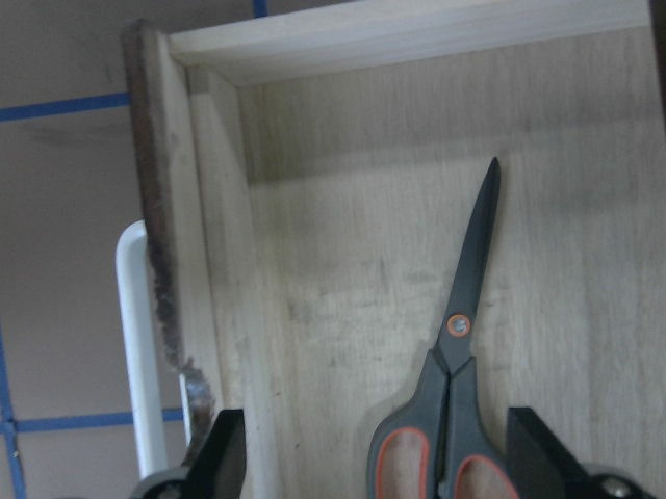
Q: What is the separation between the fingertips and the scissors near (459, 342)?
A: 86 millimeters
